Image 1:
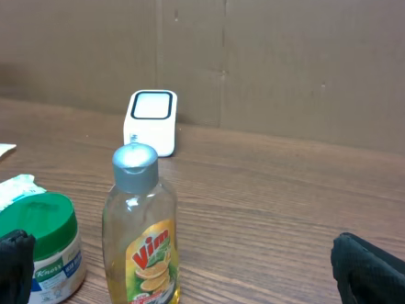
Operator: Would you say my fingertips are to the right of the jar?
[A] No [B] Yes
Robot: [B] Yes
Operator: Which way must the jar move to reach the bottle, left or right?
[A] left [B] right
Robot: [B] right
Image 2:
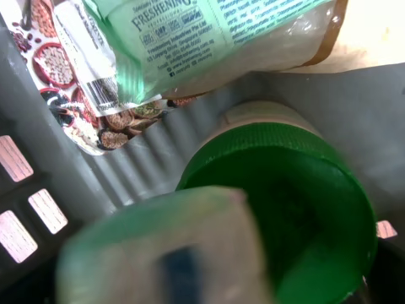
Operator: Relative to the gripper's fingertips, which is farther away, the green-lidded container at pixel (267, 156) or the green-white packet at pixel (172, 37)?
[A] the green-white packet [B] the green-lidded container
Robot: [A] the green-white packet
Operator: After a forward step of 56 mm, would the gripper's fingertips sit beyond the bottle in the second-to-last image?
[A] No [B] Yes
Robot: [A] No
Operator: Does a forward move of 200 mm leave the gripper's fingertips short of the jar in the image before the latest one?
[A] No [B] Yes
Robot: [A] No
